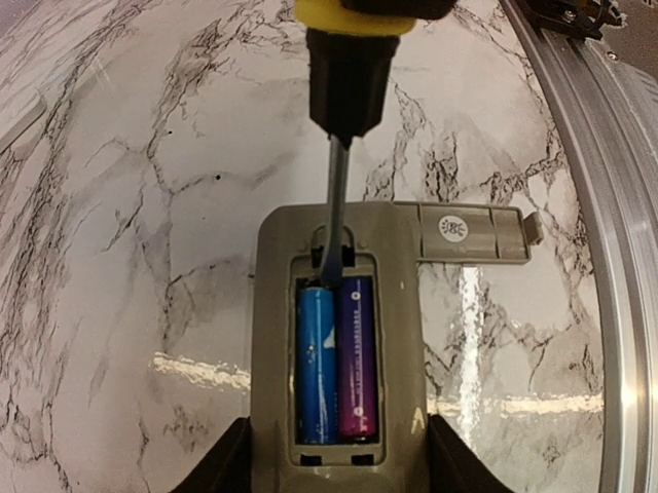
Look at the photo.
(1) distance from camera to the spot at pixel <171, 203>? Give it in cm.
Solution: about 13.4 cm
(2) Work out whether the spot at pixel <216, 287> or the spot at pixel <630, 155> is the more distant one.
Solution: the spot at pixel <630, 155>
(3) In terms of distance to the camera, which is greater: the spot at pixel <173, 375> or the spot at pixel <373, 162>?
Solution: the spot at pixel <373, 162>
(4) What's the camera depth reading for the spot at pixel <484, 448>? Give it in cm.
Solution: about 9.2 cm
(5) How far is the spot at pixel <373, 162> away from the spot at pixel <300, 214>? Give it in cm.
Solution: about 5.1 cm
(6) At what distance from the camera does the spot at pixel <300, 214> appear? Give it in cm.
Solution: about 10.3 cm
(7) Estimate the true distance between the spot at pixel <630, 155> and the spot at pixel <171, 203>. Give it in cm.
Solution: about 23.7 cm
